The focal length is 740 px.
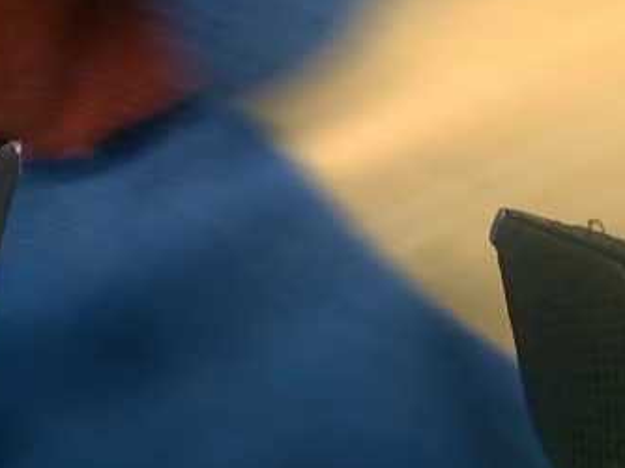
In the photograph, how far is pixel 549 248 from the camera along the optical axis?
99 millimetres

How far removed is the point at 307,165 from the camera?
20.7cm

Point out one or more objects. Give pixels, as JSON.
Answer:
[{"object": "sock", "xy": [232, 330]}]

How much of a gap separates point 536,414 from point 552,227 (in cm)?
2.4

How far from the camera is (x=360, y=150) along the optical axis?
8.36 inches

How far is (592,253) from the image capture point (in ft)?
0.29

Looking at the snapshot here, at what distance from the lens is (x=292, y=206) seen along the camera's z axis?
197 mm

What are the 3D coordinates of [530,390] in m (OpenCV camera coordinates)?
(0.028, 0.020, 0.103)

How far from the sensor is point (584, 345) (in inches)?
3.57

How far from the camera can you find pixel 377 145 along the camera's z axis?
0.21 metres

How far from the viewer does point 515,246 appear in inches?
4.28

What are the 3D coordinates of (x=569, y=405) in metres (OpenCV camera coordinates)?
(0.030, 0.020, 0.093)
